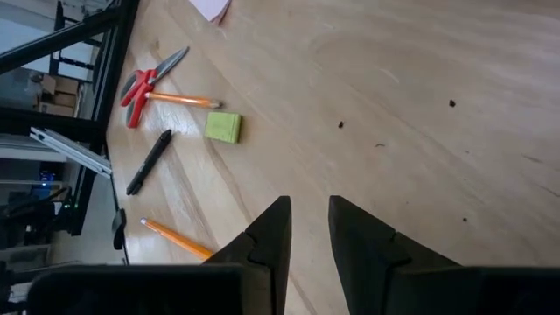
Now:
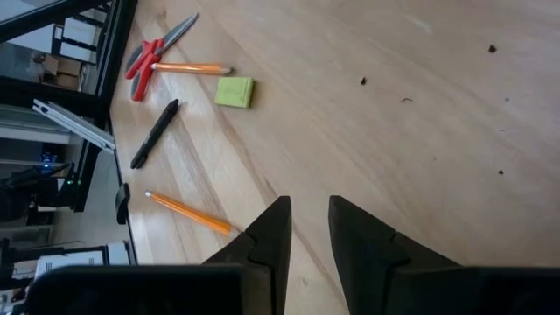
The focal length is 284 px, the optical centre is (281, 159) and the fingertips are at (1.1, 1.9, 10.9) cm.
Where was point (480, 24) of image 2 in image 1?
[441, 79]
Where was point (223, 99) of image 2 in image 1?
[213, 133]
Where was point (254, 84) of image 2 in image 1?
[242, 121]
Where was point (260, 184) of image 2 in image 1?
[249, 216]
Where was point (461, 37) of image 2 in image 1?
[425, 90]
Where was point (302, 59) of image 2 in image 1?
[285, 99]
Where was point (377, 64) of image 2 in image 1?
[353, 109]
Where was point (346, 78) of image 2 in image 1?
[326, 120]
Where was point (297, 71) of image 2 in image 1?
[281, 110]
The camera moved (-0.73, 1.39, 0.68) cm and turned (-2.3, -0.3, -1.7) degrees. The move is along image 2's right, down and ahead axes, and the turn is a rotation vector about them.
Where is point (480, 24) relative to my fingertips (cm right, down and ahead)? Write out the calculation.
Same point in image 1: (441, 79)
Lens distortion: small
Corrected for the turn = (441, 79) rotated by (2.3, 0.3, 1.7) degrees = (447, 71)
Parallax in y = 71 - 24 = 47 px
Pixels from centre = 71 - 159 = -88 px
Depth = (focal length * move down - pixels from centre * move ahead) / parallax = (284 * 1.39 - (-88) * 0.68) / 47 = (394.76 - (-59.84)) / 47 = 454.6 / 47 = 9.7 cm
Right of the camera ≈ 6.9 cm
Down from the camera ≈ -4.7 cm
From the fingertips = (right, down, depth) - fingertips = (6.9, -4.7, 9.7) - (1.1, 1.9, 10.9) = (5.8, -6.6, -1.2) cm
Is that point where the fingertips would close? no
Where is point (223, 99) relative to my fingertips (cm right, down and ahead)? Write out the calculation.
Same point in image 1: (213, 133)
Lens distortion: small
Corrected for the turn = (213, 133) rotated by (2.3, 0.3, 1.7) degrees = (215, 120)
Parallax in y = 120 - 99 = 21 px
Pixels from centre = 120 - 159 = -39 px
Depth = (focal length * move down - pixels from centre * move ahead) / parallax = (284 * 1.39 - (-39) * 0.68) / 21 = (394.76 - (-26.52)) / 21 = 421.28 / 21 = 20.1 cm
Right of the camera = (x - centre x) * depth / focal length = (223 - 281) * 20.1 / 284 = -4.1 cm
Down from the camera = (y - centre y) * depth / focal length = (99 - 159) * 20.1 / 284 = -4.2 cm
From the fingertips = (right, down, depth) - fingertips = (-4.1, -4.2, 20.1) - (1.1, 1.9, 10.9) = (-5.2, -6.1, 9.2) cm
Is that point where the fingertips would close? no
